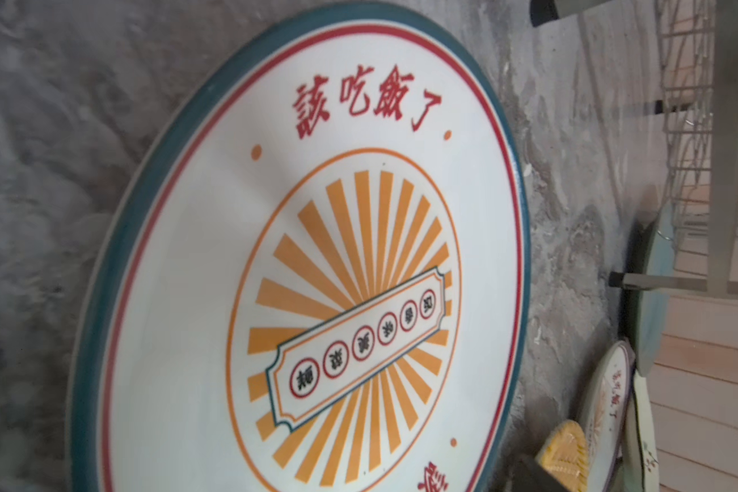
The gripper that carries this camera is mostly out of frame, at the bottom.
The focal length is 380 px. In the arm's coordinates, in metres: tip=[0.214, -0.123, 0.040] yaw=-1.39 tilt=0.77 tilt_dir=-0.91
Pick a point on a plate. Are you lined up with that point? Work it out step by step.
Plate: pixel (305, 320)
Where the gripper would land if it went straight down: (256, 432)
Gap right in the image ≈ 0.019 m
Gap up in the image ≈ 0.029 m
Image right, in the arm's axes = (cos(yaw), sin(yaw)) = (cos(-1.39), sin(-1.39)) = (0.180, -0.984)
Image up, in the arm's axes = (-sin(yaw), cos(yaw)) = (0.984, 0.180)
Move = gap right × image right + gap up × image up = 0.019 × (0.180, -0.984) + 0.029 × (0.984, 0.180) = (0.032, -0.013) m
Target = tip + move = (0.214, -0.123) + (0.032, -0.013) = (0.246, -0.136) m
Length of the move = √(0.032² + (-0.013)²) = 0.035 m
Lined up (within 0.02 m)? 0.035 ≥ 0.02, so no
